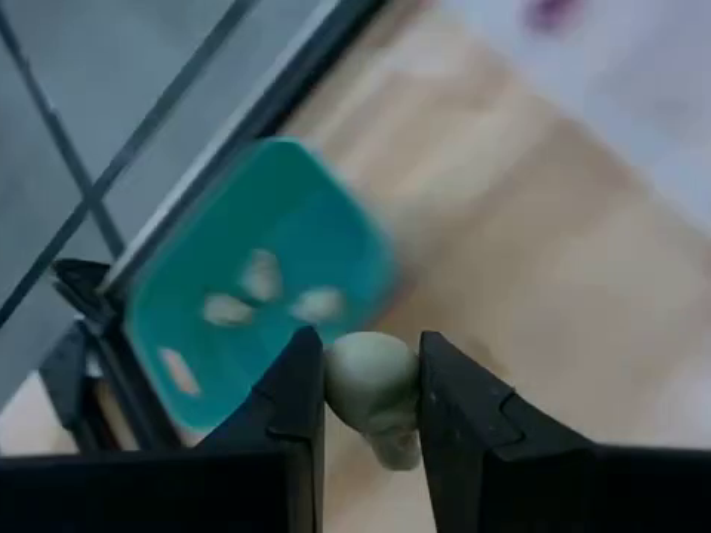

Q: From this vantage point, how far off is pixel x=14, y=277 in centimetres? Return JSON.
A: {"result_cm": 186.5}
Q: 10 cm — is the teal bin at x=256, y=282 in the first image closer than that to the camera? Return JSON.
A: {"result": false}
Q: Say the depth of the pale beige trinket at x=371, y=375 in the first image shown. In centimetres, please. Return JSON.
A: {"result_cm": 9.9}
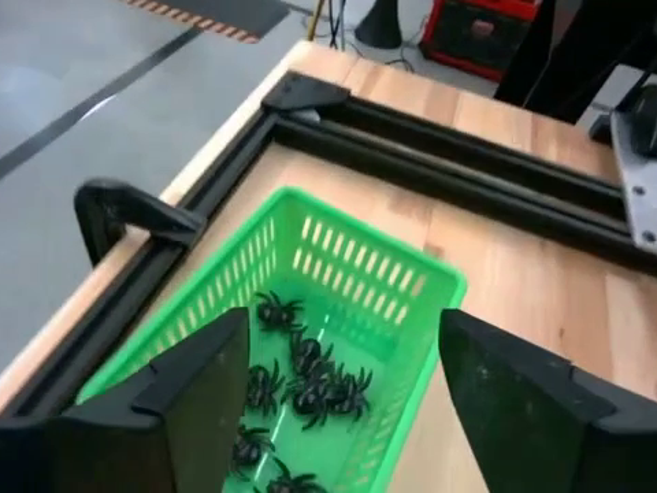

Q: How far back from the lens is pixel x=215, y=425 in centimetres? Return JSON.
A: {"result_cm": 7.6}
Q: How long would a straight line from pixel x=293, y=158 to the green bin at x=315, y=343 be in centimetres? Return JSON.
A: {"result_cm": 16.3}
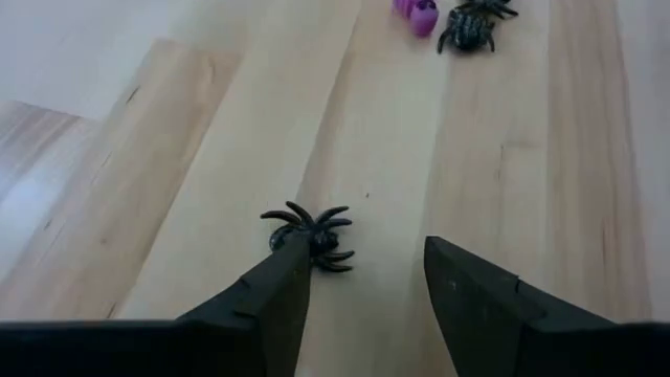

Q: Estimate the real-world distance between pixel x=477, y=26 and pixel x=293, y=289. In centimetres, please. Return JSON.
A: {"result_cm": 14.4}
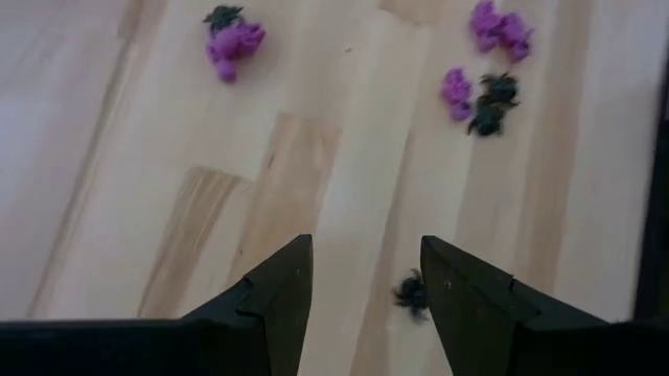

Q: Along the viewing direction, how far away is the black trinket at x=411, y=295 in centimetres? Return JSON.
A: {"result_cm": 21.5}
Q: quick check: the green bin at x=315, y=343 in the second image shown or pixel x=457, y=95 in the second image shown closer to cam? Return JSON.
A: {"result": "green bin at x=315, y=343 in the second image shown"}
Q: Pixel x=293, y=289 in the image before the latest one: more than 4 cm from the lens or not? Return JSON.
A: {"result": true}
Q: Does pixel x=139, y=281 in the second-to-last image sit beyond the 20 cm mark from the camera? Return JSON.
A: {"result": false}
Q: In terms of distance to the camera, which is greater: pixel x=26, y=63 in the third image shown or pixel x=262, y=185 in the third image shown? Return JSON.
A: {"result": "pixel x=26, y=63 in the third image shown"}
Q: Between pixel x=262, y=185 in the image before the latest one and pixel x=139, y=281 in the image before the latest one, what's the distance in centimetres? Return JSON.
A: {"result_cm": 5.2}
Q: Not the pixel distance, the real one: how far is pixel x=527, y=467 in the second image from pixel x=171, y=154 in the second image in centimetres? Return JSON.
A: {"result_cm": 166.8}
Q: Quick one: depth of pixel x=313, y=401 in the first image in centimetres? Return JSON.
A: {"result_cm": 7.2}
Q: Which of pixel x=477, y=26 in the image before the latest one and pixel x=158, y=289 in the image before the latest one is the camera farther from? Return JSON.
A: {"result": "pixel x=477, y=26 in the image before the latest one"}
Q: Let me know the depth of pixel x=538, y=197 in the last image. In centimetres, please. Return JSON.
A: {"result_cm": 23.6}
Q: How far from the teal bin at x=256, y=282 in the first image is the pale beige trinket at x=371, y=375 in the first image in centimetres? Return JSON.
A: {"result_cm": 20.9}
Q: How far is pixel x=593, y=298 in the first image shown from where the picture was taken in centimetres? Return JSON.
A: {"result_cm": 23.6}
